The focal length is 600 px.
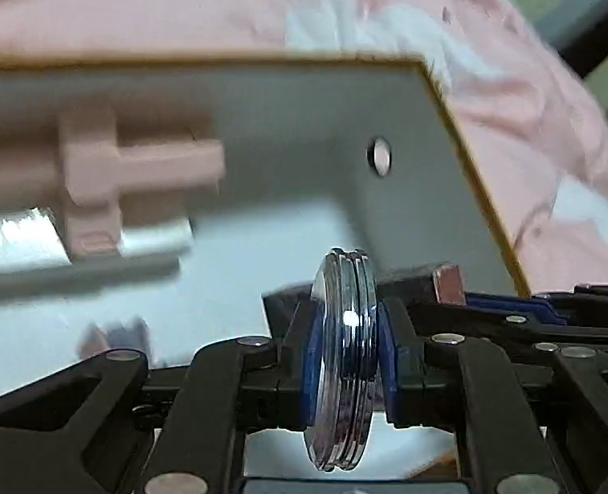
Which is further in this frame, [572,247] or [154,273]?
[572,247]

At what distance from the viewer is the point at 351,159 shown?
419mm

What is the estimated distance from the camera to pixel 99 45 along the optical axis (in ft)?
1.128

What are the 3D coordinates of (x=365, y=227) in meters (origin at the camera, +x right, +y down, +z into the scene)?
(0.043, -0.014, 0.423)

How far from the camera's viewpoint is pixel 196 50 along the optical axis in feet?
1.270

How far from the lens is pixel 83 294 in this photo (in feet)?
1.052

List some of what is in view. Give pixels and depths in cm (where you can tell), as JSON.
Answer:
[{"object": "open box", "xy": [157, 68], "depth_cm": 26.6}, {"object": "round mirror compact", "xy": [344, 359]}]

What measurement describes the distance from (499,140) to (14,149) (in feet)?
1.245

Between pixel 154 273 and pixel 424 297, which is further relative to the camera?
pixel 154 273

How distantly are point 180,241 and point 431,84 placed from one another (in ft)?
0.568

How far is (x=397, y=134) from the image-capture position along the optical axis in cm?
37.5

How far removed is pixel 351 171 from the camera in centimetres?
42.3

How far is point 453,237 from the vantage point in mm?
351

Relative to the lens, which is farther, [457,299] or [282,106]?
[282,106]

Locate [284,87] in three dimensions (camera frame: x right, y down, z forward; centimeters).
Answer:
(-1.1, -8.7, 32.0)

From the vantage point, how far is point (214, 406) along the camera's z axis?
8.4 cm

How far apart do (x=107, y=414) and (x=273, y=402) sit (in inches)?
1.21

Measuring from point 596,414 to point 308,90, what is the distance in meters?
0.287
